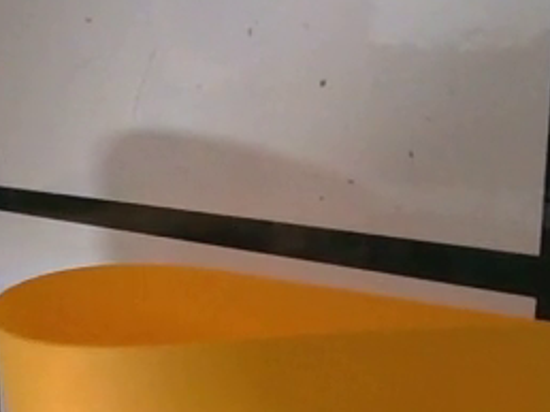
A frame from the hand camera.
### please estimate depth for the spot at pixel (69, 35)
Roughly is fine.
12cm

### Order the spot at pixel (327, 363) and the spot at pixel (45, 212) by distance to the camera: which is closest?
The spot at pixel (327, 363)

### what depth is the spot at pixel (391, 80) at
Roughly is fine.
9cm

### Which one's further back, the spot at pixel (111, 176) or the spot at pixel (389, 284)?
The spot at pixel (111, 176)

### Can you tell if the spot at pixel (24, 154) is more than 7cm away from the camera?
Yes

